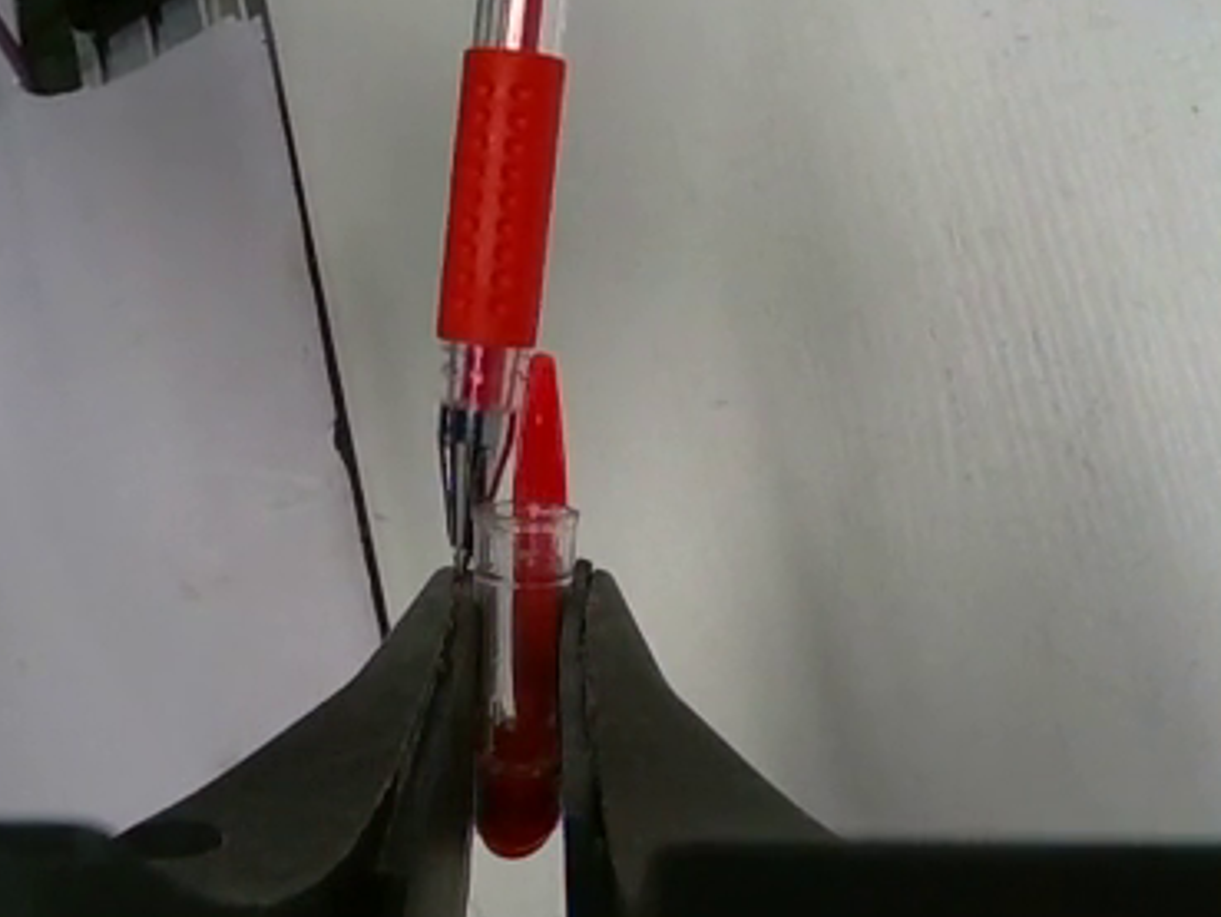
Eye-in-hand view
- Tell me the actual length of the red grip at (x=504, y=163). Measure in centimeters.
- 3cm.
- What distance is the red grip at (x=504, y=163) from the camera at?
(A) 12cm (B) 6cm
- A
